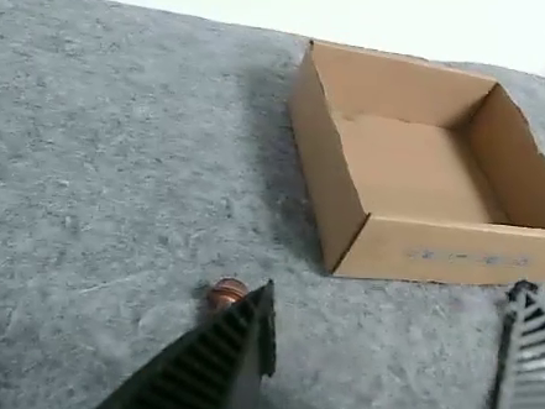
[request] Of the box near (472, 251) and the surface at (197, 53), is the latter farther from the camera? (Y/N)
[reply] Y.
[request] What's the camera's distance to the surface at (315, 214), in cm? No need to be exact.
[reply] 32 centimeters.
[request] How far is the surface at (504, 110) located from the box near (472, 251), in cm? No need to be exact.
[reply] Estimated: 14 centimeters.
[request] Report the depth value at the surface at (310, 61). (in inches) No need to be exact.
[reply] The depth is 14 inches.
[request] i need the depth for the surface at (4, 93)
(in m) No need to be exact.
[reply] 0.32 meters, roughly.
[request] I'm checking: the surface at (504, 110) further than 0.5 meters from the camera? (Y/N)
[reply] N.
